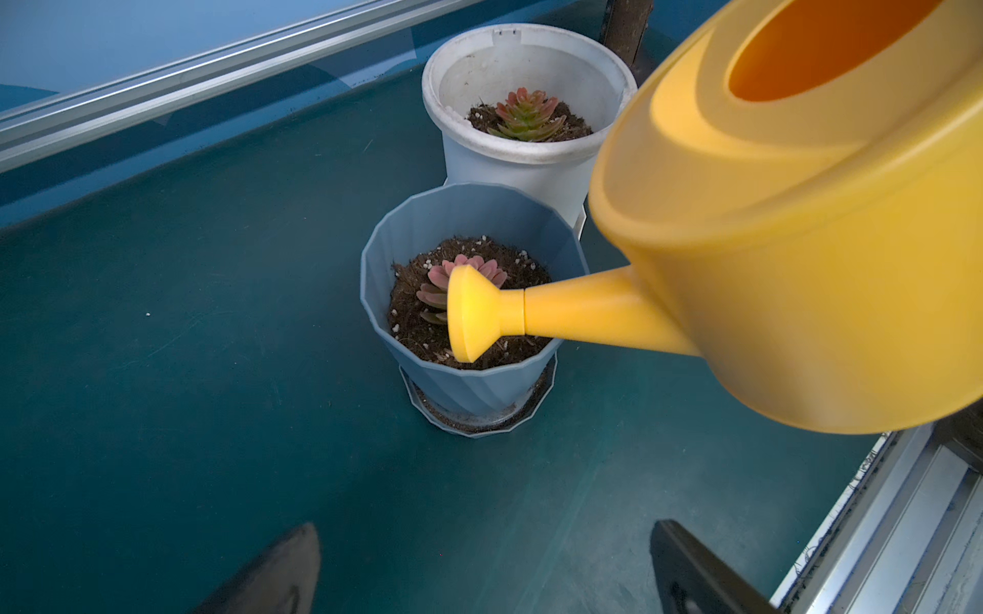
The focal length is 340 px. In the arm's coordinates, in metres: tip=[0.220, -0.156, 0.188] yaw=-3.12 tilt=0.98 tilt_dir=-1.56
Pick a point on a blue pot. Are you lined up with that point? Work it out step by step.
Blue pot: at (468, 382)
Where the gripper would land, going straight down: (479, 531)
Error right in the picture ~ -0.008 m
Error up in the picture ~ 0.065 m
Picture right, in the arm's axes = (cos(yaw), sin(yaw)) = (cos(-3.12), sin(-3.12)) = (-1.000, -0.022)
Picture up, in the arm's axes = (-sin(yaw), cos(yaw)) = (0.022, -1.000)
Move = error right * picture right + error up * picture up = -0.008 * (-1.000, -0.022) + 0.065 * (0.022, -1.000) = (0.009, -0.065) m
Target = tip + move = (0.220, -0.156) + (0.009, -0.065) = (0.229, -0.221) m
Length of the move = sqrt(0.009**2 + (-0.065)**2) = 0.066 m
Lined up (within 0.02 m)? 0.066 >= 0.02, so no
